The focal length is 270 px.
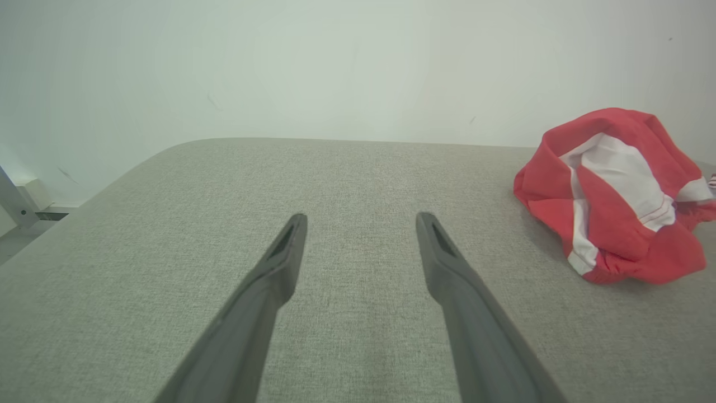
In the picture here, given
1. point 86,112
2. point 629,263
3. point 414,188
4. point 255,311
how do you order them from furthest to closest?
point 86,112 → point 414,188 → point 629,263 → point 255,311

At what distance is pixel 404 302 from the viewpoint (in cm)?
19.9

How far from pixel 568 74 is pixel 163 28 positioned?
84.7cm

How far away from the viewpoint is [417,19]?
0.521 metres

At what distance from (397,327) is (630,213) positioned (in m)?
0.200

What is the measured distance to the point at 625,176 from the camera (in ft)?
0.663

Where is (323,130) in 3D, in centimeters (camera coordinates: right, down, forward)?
(-8.5, -19.4, 63.2)

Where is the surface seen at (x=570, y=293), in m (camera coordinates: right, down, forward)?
(0.166, 0.063, 0.207)

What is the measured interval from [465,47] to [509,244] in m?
0.481

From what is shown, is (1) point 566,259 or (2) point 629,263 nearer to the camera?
(2) point 629,263

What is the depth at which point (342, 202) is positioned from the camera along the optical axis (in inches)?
11.36

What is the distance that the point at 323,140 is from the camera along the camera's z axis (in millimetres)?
451

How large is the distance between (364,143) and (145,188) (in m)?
0.304

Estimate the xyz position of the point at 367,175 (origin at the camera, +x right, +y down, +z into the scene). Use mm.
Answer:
(11, -48, 340)

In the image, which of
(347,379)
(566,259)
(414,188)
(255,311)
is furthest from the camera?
(414,188)

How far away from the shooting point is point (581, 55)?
1.779 feet

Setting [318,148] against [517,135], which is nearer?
[318,148]

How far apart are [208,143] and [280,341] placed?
1.204 feet

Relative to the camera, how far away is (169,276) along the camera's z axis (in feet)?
0.694

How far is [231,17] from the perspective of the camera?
20.10 inches

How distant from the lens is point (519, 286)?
21.1cm

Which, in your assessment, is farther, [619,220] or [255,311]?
[619,220]

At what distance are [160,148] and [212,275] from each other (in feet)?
1.999
